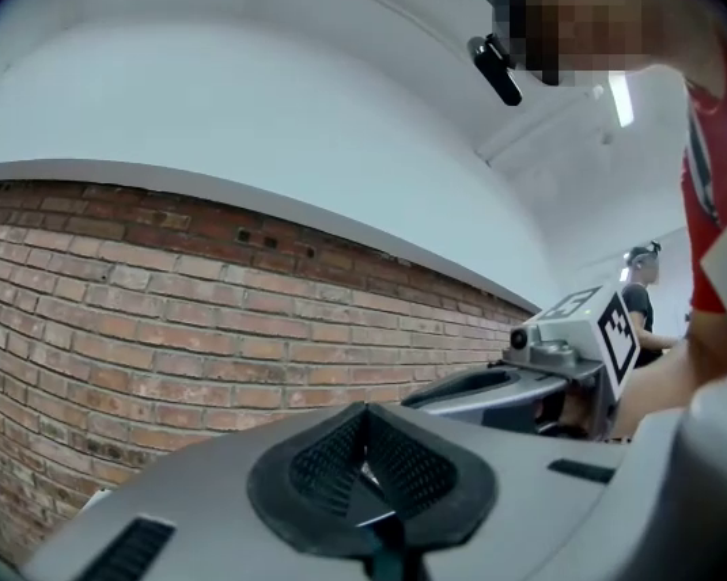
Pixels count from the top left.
What's the range from the camera to the point at (394, 247)? Tell me briefly.
=> Roughly 68.1 centimetres from the viewpoint.
Tell me which of the point at (468, 162) and the point at (356, 145) is more distant from the lens. Tell me briefly.
=> the point at (468, 162)
Which object, the point at (469, 160) or the point at (473, 148), has more distance to the camera? Tell me briefly.
=> The point at (473, 148), it's more distant.
Estimate how far from the lens the point at (295, 433) is. Tell me briefly.
=> Around 6.8 centimetres.
What distance separates the point at (461, 254) from the camera? Tell me briefly.
=> I'd estimate 80.8 centimetres.
